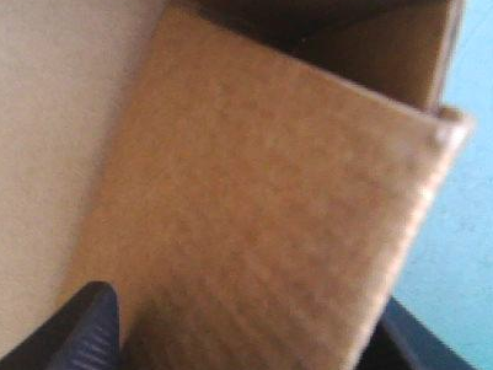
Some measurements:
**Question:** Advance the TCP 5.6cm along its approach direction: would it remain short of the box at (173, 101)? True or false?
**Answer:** false

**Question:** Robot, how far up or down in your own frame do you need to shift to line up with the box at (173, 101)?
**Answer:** up: 3.6cm

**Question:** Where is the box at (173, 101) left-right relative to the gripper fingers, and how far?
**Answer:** left: 1.5cm

